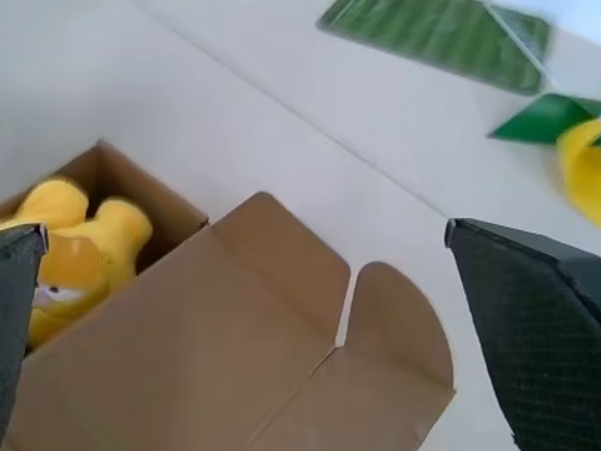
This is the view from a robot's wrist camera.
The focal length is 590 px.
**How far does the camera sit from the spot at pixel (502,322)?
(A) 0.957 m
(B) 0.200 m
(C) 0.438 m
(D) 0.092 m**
D

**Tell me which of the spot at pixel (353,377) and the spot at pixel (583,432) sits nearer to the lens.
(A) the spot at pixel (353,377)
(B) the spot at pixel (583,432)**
B

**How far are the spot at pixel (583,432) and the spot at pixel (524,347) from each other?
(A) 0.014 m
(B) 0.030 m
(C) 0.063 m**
A

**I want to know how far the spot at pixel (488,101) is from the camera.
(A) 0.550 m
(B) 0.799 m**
A

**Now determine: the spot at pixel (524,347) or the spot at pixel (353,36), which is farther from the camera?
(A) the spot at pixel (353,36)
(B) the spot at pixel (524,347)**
A

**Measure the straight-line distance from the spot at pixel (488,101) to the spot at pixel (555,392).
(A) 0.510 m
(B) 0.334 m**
A

